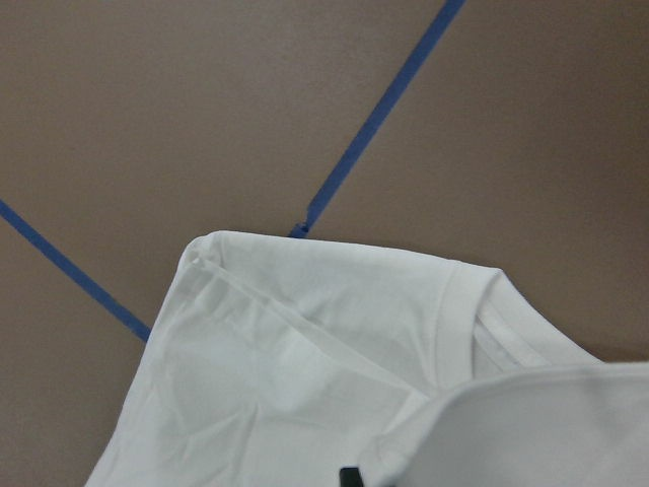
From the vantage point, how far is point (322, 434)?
29.3 cm

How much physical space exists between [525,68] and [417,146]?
0.08 metres

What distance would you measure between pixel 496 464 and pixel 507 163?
0.16 meters

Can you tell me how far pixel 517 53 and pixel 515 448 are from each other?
0.22 metres

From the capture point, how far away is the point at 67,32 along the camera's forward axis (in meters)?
0.36

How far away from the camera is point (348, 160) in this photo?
298 millimetres

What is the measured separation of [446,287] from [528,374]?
0.211ft

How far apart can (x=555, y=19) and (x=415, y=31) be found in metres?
0.08

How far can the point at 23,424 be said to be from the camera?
35.1 centimetres

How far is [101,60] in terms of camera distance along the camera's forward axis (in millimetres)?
355

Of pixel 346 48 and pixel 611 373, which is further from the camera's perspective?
pixel 346 48

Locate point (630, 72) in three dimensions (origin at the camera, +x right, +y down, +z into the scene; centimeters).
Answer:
(17.2, -9.6, 26.4)

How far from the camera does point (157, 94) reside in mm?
340

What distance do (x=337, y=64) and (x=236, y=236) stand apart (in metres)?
0.13

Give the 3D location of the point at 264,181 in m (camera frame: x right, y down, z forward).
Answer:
(-0.041, -0.041, 0.312)

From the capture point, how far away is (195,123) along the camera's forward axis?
33.0 cm

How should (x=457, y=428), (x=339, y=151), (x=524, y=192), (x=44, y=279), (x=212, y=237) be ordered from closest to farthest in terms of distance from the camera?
(x=457, y=428), (x=524, y=192), (x=339, y=151), (x=212, y=237), (x=44, y=279)

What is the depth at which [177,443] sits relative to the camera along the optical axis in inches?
12.48

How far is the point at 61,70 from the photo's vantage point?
14.32 inches

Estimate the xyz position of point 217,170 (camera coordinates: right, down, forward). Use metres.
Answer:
(-0.074, -0.049, 0.323)

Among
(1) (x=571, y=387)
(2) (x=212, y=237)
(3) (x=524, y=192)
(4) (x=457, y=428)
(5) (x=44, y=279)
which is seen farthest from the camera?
(5) (x=44, y=279)

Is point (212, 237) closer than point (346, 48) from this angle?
No
